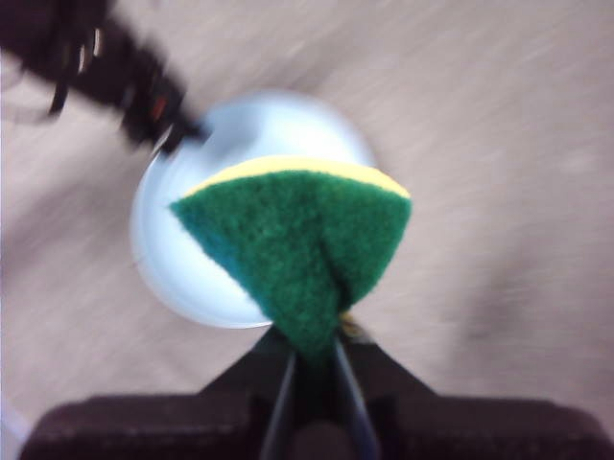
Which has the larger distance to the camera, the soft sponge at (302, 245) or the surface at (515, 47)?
The surface at (515, 47).
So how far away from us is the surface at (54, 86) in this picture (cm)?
31.4 centimeters.
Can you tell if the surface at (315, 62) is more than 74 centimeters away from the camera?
No.
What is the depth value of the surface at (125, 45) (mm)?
326 millimeters.
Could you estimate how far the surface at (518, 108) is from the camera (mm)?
418 millimeters.
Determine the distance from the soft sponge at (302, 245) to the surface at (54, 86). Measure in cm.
30.4 centimeters.
